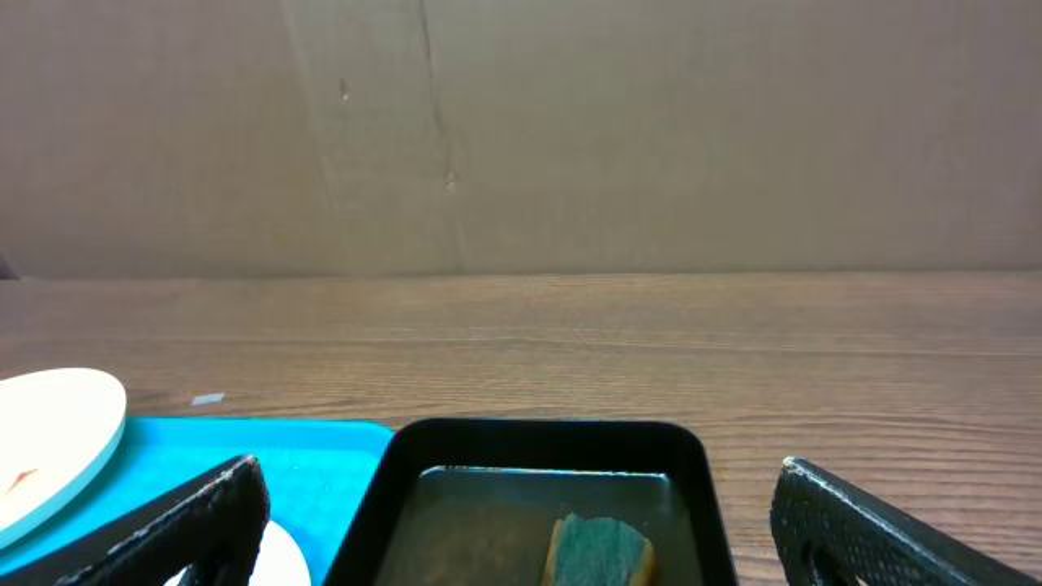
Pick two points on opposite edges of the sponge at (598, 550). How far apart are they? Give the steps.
True span ≈ 5.0 cm
Edge pixels: (549, 550), (652, 550)
Apparent span = 652 - 549 = 103 px
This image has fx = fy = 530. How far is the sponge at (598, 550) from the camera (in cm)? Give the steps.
Distance = focal length * true span / apparent span = 530 * 5.0 / 103 = 25.7 cm
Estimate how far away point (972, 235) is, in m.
0.543
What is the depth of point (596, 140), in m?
0.549
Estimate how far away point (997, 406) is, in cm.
36.7
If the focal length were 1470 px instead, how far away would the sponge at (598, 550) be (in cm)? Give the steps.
Distance = focal length * true span / apparent span = 1470 * 5.0 / 103 = 71.4 cm
